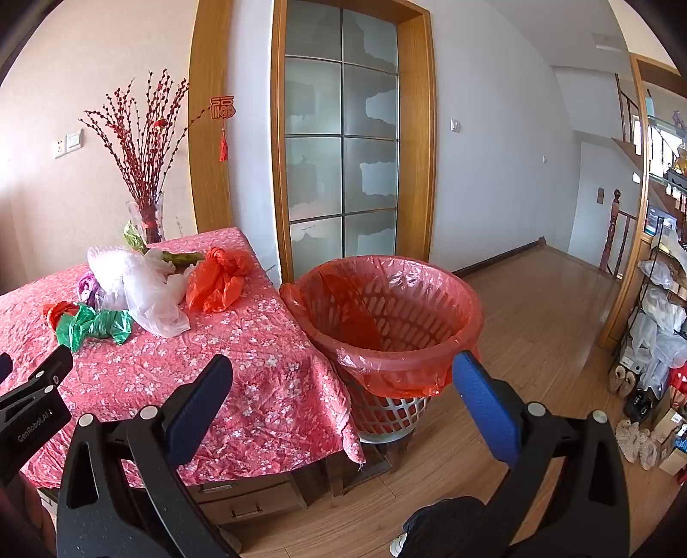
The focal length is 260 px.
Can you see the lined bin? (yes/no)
Yes.
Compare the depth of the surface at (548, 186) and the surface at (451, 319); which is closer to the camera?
The surface at (451, 319).
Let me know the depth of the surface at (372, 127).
153.7 centimeters.
